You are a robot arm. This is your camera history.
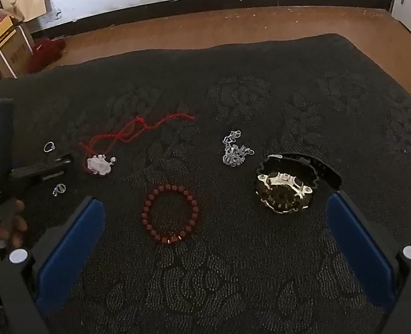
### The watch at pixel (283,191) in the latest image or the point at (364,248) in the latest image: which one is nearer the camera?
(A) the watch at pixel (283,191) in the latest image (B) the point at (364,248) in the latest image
(B)

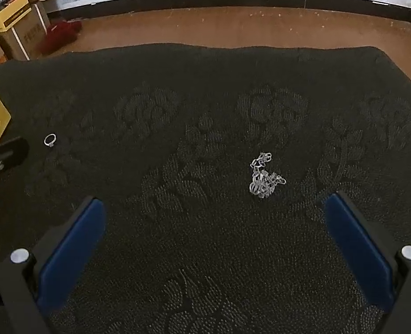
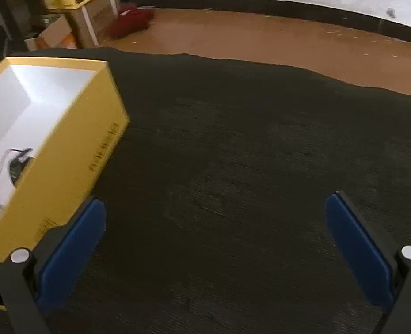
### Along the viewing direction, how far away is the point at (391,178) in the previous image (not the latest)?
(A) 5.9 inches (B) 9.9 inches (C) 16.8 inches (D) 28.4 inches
(B)

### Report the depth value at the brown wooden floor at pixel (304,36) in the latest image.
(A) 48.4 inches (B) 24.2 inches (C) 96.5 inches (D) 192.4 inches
(A)

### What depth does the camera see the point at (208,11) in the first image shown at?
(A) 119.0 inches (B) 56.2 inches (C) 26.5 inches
(B)

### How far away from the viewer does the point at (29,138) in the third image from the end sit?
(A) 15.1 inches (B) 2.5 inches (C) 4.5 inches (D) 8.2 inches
(A)

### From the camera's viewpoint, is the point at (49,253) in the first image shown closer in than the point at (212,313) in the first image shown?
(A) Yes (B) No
(A)

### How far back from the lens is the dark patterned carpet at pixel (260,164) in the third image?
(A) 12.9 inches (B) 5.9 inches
(A)

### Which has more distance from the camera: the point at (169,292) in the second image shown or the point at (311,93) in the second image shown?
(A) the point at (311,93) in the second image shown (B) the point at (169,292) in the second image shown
(A)

